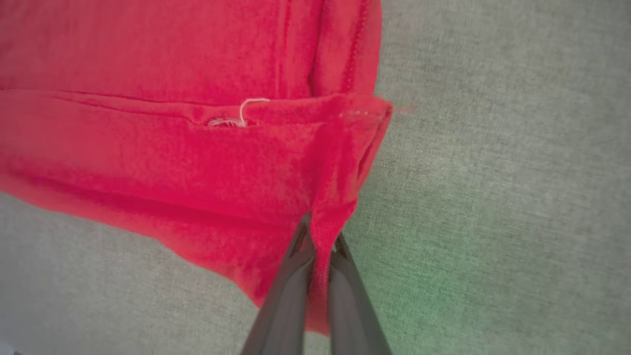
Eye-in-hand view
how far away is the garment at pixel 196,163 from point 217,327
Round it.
Approximately 8 cm.
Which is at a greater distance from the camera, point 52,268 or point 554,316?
I'd go with point 52,268.
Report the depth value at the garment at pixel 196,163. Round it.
11 cm or so.
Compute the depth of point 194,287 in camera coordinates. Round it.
Around 12 cm.
